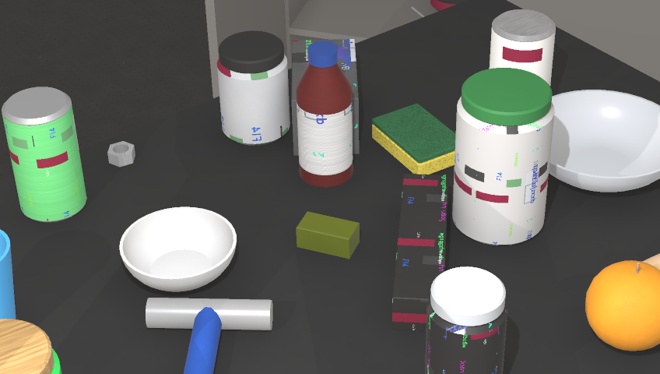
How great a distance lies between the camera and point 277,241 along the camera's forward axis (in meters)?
1.256

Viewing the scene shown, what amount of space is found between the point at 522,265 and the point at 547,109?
15.1 centimetres

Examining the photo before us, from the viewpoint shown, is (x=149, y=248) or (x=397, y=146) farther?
(x=397, y=146)

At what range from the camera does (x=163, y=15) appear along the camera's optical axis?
349.2 centimetres

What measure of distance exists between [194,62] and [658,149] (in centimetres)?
207.5

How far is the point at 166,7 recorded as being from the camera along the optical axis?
3.528m

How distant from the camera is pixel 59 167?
4.107ft

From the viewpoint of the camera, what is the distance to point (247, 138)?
1.381 metres

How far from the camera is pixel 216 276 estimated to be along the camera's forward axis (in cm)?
118.1

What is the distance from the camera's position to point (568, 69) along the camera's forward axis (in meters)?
1.508

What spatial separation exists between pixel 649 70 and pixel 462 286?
1171mm

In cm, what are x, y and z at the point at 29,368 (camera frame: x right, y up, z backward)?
(-20.9, -12.6, -90.0)

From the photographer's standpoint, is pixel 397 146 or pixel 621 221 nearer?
pixel 621 221

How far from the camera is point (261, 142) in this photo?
1384 millimetres

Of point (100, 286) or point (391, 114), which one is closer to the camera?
point (100, 286)

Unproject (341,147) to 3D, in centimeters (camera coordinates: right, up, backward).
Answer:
(1.1, 4.0, -130.5)

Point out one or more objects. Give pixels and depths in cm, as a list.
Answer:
- box [419,248]: 118.3 cm
- jar [254,87]: 134.4 cm

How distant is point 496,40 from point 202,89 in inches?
74.47
